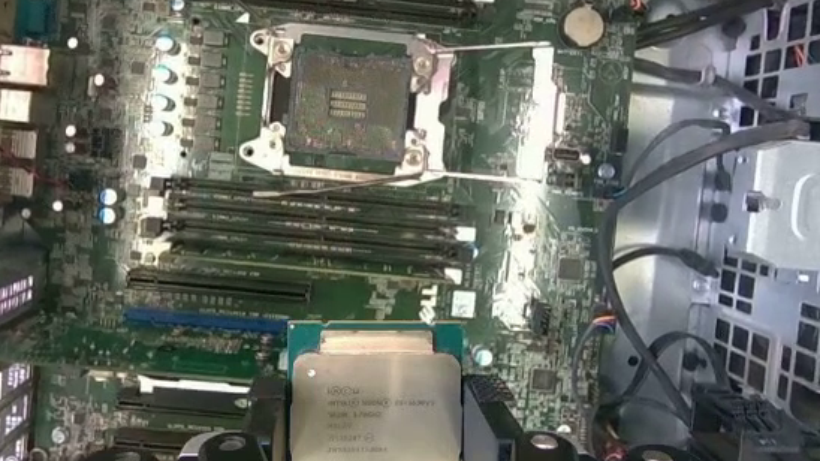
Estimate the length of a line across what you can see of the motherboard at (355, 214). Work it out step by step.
Actual size ≈ 29.6 cm
Opposite edges: (0, 187), (594, 233)
Size in the image = √((594 − 0)² + (233 − 187)²) = 596 px
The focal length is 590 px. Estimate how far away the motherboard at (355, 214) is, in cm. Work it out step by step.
Depth = focal length × actual size ÷ size in the image = 590 × 29.6 ÷ 596 = 29.3 cm
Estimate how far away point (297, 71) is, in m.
0.30
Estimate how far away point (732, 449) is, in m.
0.24
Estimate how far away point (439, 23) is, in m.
0.30
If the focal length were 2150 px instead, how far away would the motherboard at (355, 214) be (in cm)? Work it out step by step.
Depth = focal length × actual size ÷ size in the image = 2150 × 29.6 ÷ 596 = 106.8 cm
